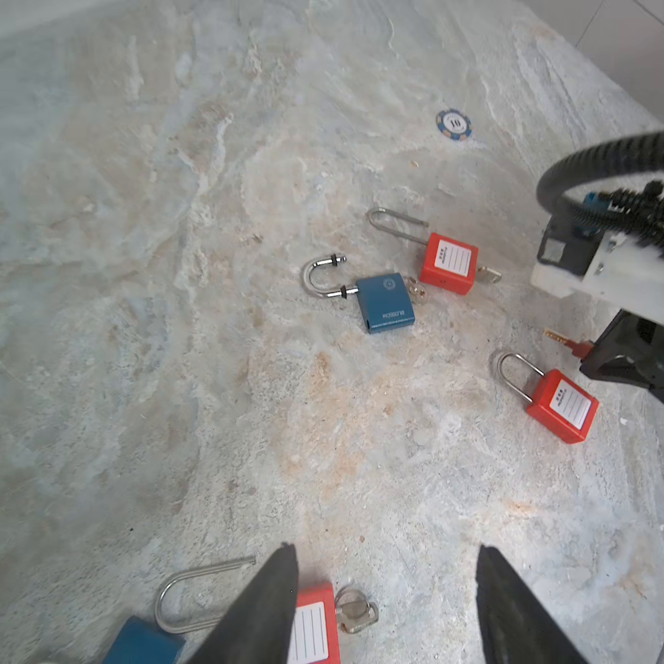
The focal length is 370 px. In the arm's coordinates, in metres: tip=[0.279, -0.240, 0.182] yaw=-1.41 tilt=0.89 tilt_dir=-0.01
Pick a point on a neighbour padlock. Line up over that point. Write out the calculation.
Neighbour padlock: pixel (448, 262)
Going straight down, the gripper lands at: (332, 540)
Gap right in the picture ≈ 0.089 m
Gap up in the picture ≈ 0.204 m
Picture right, in the arm's axes = (cos(yaw), sin(yaw)) = (cos(-1.41), sin(-1.41)) = (0.160, -0.987)
Picture up, in the arm's axes = (-sin(yaw), cos(yaw)) = (0.987, 0.160)
Move = gap right × picture right + gap up × picture up = 0.089 × (0.160, -0.987) + 0.204 × (0.987, 0.160) = (0.216, -0.055) m
Goal = tip + move = (0.279, -0.240) + (0.216, -0.055) = (0.495, -0.295) m
Distance to move = √(0.216² + (-0.055)²) = 0.223 m
Lined up already (within 0.02 m)? 0.223 ≥ 0.02, so no
